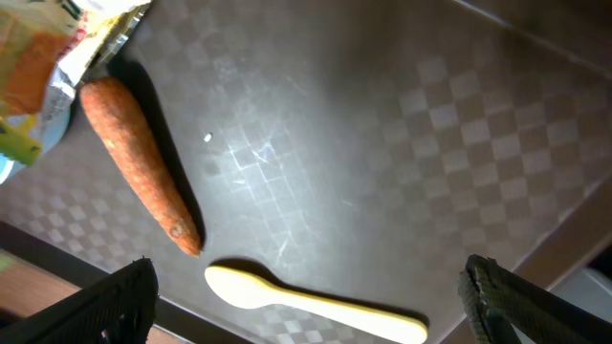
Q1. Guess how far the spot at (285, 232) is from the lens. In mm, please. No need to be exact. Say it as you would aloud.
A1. two hundred three millimetres

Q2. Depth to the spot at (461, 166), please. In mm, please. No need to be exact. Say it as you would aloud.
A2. one hundred sixty-five millimetres

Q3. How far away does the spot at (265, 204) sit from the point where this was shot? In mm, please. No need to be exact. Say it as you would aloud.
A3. one hundred ninety-eight millimetres

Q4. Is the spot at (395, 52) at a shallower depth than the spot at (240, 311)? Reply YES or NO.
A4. YES

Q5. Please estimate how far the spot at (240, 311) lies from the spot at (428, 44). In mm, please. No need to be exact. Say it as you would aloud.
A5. two hundred twenty-two millimetres

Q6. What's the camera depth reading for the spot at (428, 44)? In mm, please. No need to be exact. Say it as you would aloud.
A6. one hundred forty-six millimetres

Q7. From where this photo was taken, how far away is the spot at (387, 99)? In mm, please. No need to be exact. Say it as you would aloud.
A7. one hundred fifty-nine millimetres

